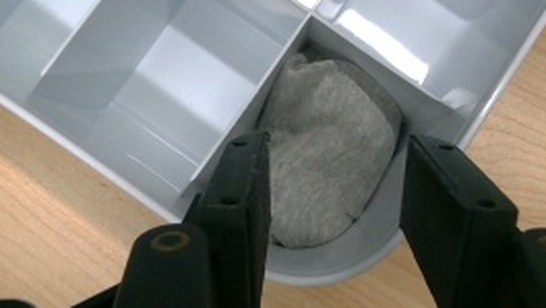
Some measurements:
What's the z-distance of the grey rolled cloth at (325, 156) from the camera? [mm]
164
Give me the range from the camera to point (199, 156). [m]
0.203
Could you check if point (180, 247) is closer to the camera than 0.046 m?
No.
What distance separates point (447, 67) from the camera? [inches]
7.9
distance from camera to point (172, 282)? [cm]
6.2
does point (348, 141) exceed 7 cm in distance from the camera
Yes.
